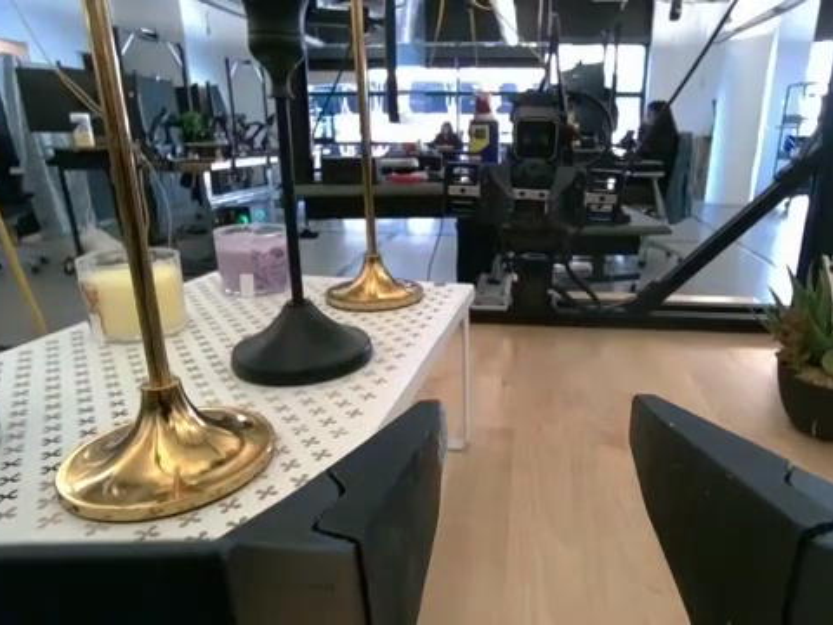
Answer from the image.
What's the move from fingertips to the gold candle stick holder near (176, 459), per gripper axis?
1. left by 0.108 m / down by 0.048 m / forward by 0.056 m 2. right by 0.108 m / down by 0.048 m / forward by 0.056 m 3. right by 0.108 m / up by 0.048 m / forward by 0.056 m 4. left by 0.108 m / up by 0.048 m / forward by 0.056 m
1. left by 0.108 m / down by 0.048 m / forward by 0.056 m

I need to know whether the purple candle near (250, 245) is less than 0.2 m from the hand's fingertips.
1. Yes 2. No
2. No

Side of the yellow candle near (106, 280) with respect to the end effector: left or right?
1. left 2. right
1. left

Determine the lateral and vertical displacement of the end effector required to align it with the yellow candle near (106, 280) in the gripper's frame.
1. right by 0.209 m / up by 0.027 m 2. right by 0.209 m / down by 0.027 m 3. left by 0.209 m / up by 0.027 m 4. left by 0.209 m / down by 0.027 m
4. left by 0.209 m / down by 0.027 m

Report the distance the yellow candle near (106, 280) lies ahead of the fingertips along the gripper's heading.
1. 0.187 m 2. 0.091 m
1. 0.187 m

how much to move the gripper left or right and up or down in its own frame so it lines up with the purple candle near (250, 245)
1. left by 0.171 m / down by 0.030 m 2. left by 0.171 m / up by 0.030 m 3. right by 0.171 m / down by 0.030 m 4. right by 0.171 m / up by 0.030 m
1. left by 0.171 m / down by 0.030 m

